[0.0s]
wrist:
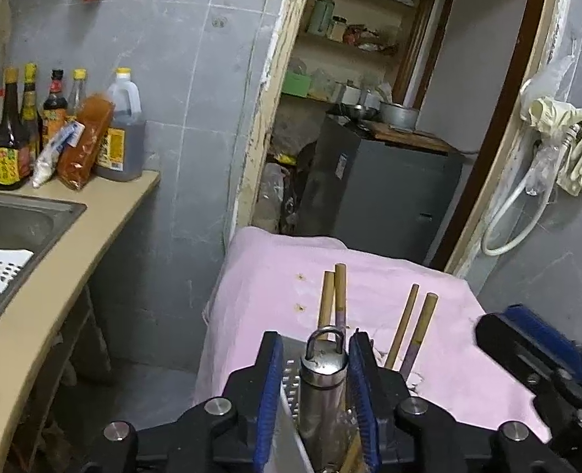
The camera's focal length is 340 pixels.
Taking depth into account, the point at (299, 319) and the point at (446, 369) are 229 mm apart.
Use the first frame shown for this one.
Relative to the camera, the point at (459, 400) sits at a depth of 378 mm.
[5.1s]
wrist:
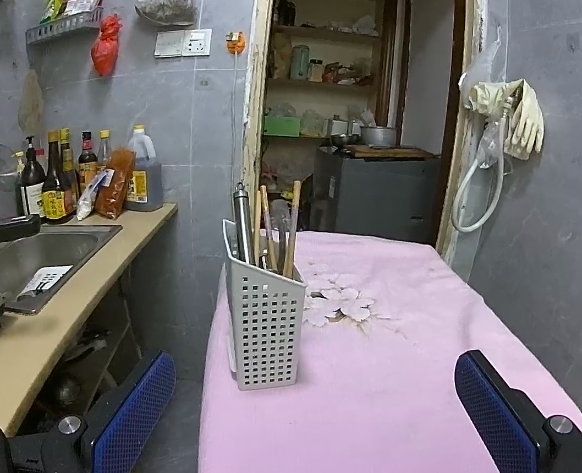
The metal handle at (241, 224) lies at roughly 393 mm from the camera.
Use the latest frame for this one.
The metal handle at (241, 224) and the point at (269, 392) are 197 mm apart.
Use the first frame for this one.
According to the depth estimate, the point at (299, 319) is 456 mm from the camera.
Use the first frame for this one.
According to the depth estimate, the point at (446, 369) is 428 mm from the camera.
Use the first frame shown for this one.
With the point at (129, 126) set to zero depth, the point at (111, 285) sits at 286 mm.
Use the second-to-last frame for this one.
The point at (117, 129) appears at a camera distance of 636 mm.
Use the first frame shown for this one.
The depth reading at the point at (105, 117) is 607 mm.
